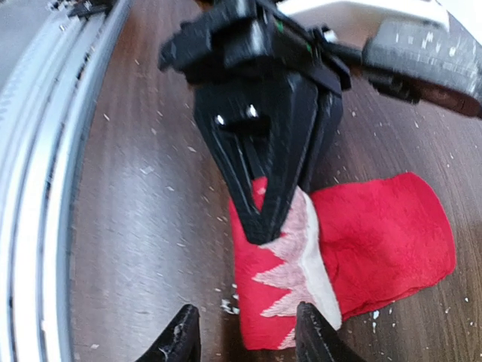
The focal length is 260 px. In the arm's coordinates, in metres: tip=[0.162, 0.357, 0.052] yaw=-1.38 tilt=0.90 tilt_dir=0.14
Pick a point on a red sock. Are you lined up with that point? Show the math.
Red sock: pixel (387, 246)
Going straight down, the gripper lands at: (247, 315)
Gap right in the image ≈ 0.083 m
Gap up in the image ≈ 0.030 m
Image right, in the arm's axes = (cos(yaw), sin(yaw)) = (cos(-1.38), sin(-1.38)) = (0.190, -0.982)
Image up, in the arm's axes = (-sin(yaw), cos(yaw)) = (0.982, 0.190)
Move = gap right · image right + gap up · image up = 0.083 · (0.190, -0.982) + 0.030 · (0.982, 0.190) = (0.045, -0.076) m
Goal = tip + move = (0.162, 0.357) + (0.045, -0.076) = (0.207, 0.281) m
Distance to move = √(0.045² + (-0.076)²) = 0.088 m
Lined up (within 0.02 m)? 0.088 ≥ 0.02, so no
